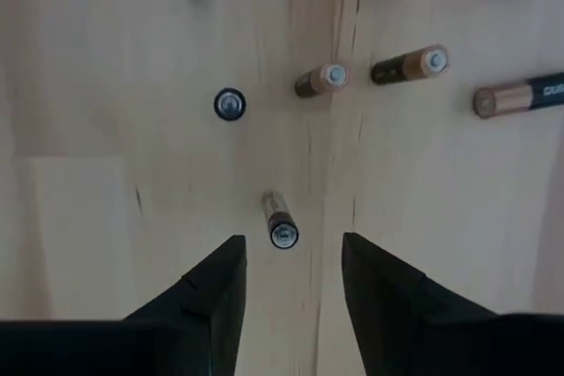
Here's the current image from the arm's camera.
Prompt: What offset, measured in the gripper's frame, separates the fingertips from the copper battery @ (322, 81)? Reply in plain English.
Response: Expressed in the hand's own frame, the displacement to the copper battery @ (322, 81) is 0.4 inches right, 2.0 inches up and 0.5 inches forward.

Prompt: How far in front of the end effector tip, along its axis, is the dark battery @ (556, 89)? Reply in plain English.
Response: The along-axis distance from the fingertips to the dark battery @ (556, 89) works out to 2.0 inches.

Prompt: Horizontal alignment with the dark battery @ (556, 89) requires moving which way, left or right? Reply in plain English.
Response: For alignment with the dark battery @ (556, 89), the direction of travel is right.

